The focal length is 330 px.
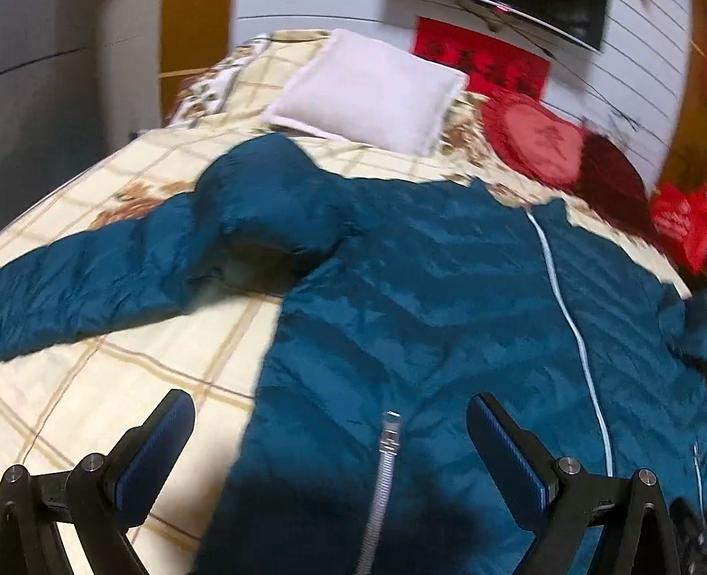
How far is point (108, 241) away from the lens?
256mm

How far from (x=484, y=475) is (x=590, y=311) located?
0.806ft

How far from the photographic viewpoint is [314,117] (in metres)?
0.678

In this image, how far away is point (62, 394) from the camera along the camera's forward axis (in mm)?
167

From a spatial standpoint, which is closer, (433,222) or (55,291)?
(55,291)

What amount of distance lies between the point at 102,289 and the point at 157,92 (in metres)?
1.274

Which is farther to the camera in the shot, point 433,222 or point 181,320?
point 433,222

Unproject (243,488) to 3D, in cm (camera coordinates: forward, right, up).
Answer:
(13.2, -5.2, -9.8)

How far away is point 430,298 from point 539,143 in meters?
0.946

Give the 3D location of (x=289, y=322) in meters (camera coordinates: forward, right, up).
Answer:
(0.216, -0.043, -0.023)

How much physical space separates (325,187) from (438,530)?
259mm

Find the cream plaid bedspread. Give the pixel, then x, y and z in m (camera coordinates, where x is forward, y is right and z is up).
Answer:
[68,394], at (0.169, -0.215, -0.078)

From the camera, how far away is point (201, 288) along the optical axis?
276 millimetres

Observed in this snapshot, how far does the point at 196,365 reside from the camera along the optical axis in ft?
0.720

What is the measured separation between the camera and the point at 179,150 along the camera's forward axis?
50.3cm

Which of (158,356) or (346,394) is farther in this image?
(158,356)

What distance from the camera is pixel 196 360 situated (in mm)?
223

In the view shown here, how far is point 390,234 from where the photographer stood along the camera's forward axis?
12.59 inches
